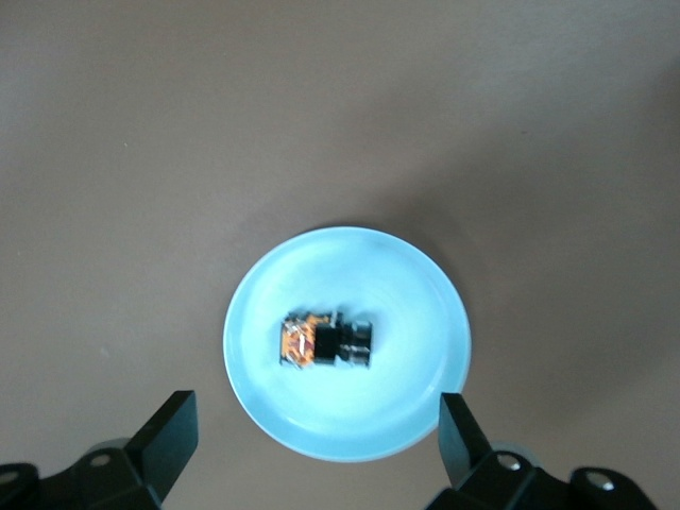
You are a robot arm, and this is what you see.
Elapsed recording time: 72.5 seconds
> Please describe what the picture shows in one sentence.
A small black, orange and partly transparent object rests on a round light-blue plate on a plain greyish-brown surface, with two dark gripper fingers visible at the lower edge.
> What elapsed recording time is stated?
72.5 seconds
> From where this photo was taken, how far away is point (230,259), in centimeters? Return JSON.
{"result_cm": 31.9}
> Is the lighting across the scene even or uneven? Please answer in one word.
Uneven
> Where along the depth axis is the spot at (324,340), counting from the camera, in centimeters? Return JSON.
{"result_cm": 30.1}
> How far is point (284,24) to point (575,380), in centimeters? Return JSON.
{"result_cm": 35.4}
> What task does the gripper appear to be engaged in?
The gripper appears to be picking up or placing a small object on a plate.
> Estimate the real-world distance between the spot at (324,340) and the plate at (351,415). Use centimeters. Return JSON.
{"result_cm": 7.8}
